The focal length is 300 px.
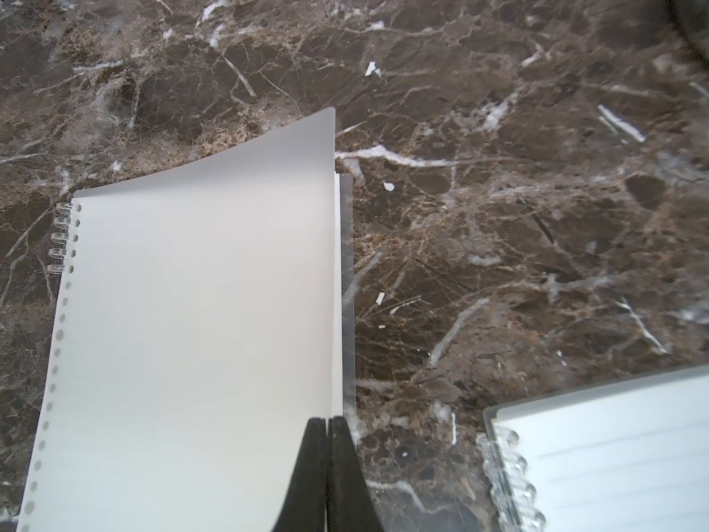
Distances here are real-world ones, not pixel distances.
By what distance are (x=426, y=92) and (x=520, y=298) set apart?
120mm

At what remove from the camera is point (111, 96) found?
20.6 cm

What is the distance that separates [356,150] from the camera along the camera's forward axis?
17.8 cm

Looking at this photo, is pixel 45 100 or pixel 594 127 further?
pixel 45 100

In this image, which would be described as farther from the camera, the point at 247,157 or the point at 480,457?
the point at 247,157

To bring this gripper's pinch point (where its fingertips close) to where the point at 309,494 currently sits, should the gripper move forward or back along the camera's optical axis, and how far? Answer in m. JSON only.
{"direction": "back", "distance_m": 0.031}

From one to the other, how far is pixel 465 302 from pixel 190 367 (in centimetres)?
14.7

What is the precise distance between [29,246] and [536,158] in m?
0.33

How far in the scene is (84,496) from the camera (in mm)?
145

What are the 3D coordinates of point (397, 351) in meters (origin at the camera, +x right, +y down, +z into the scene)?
(0.020, 0.040, 0.152)

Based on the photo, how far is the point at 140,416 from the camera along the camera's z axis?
5.92 inches

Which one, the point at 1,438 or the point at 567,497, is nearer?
the point at 567,497

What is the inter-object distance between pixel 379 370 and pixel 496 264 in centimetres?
7.7

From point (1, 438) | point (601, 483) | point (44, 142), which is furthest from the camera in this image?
point (44, 142)

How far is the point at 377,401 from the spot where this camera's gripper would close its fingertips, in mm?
58

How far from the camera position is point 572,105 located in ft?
0.56

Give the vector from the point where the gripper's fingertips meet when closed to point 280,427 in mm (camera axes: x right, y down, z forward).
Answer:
(-27, 24, 48)

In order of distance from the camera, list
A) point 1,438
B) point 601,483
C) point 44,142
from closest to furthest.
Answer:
point 601,483 → point 1,438 → point 44,142

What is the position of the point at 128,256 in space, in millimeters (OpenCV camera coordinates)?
(-142, -5, 172)

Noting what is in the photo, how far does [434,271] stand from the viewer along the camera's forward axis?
0.16m

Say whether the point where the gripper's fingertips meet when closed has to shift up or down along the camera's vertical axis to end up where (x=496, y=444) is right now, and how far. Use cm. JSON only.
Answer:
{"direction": "down", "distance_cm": 2.2}

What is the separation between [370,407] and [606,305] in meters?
0.12

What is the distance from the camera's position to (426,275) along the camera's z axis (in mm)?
158

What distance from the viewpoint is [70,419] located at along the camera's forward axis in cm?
15.6

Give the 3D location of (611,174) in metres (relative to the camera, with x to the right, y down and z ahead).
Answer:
(0.126, -0.043, 0.162)

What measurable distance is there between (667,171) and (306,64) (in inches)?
7.95

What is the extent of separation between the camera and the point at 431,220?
164mm
